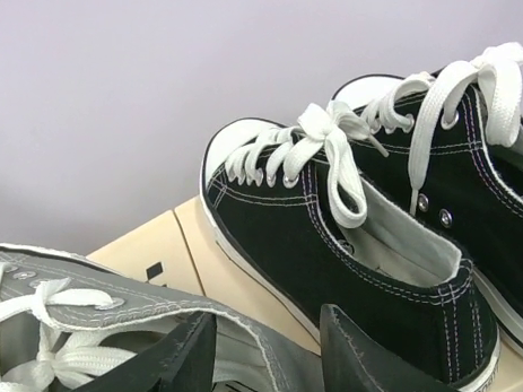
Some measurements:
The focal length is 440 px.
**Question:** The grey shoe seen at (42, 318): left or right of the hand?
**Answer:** Left for the grey shoe seen at (42, 318).

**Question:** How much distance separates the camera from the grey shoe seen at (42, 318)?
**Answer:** The depth is 16.0 cm.

